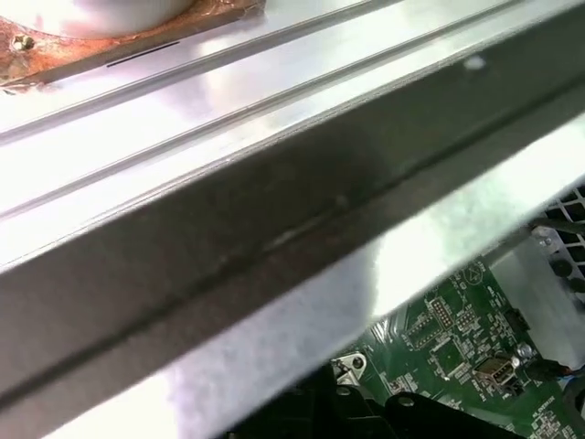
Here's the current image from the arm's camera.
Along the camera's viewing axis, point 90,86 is twenty centimetres out.
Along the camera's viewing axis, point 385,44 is twenty-four centimetres out.
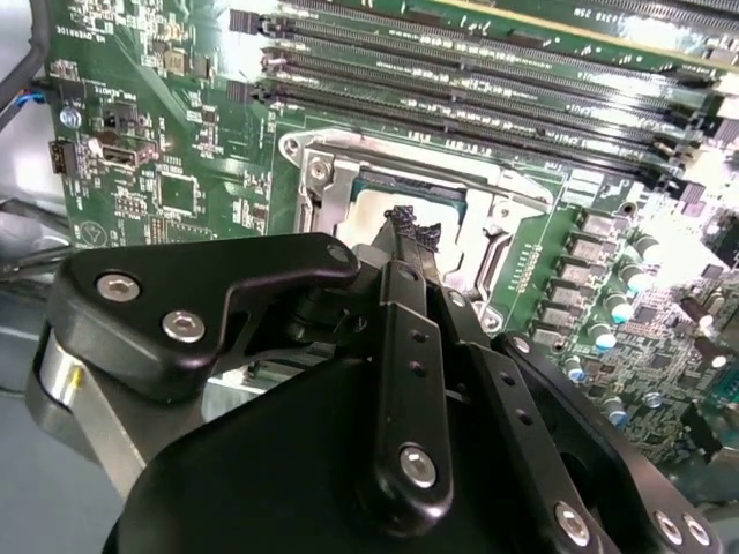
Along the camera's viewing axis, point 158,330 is seven centimetres out.
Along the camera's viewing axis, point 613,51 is fourteen centimetres out.
